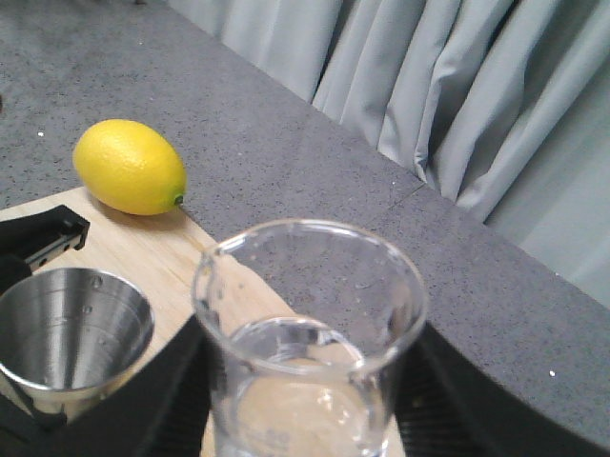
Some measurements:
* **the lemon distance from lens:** 13 inches
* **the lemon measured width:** 3 inches
